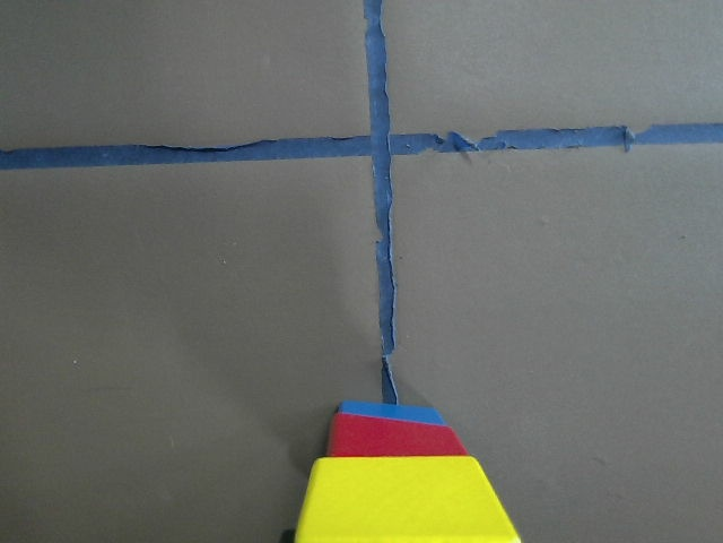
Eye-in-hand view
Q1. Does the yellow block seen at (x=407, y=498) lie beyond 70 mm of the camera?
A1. Yes.

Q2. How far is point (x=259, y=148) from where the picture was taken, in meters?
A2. 0.262

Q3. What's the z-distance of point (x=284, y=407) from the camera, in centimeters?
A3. 26.7

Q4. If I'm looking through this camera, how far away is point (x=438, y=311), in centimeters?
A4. 26.9

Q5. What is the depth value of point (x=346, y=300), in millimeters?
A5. 266

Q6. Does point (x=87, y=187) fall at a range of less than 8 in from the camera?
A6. No.

